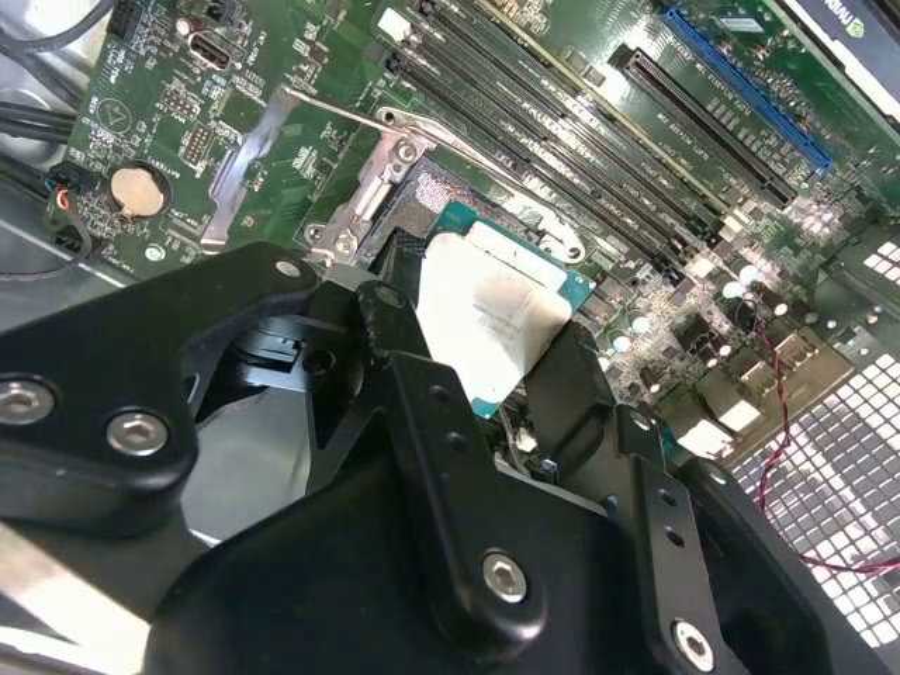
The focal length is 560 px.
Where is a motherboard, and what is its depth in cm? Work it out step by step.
Location: (682, 151)
Edge pixels: (108, 34), (834, 252)
Apparent span = √((834 - 108)² + (252 - 34)²) = 758 px
Physical span ≈ 30.3 cm
Distance = focal length × physical span / apparent span = 560 × 30.3 / 758 = 22.4 cm
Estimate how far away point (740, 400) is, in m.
0.25
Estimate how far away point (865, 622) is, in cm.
18.4
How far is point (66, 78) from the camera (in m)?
0.22
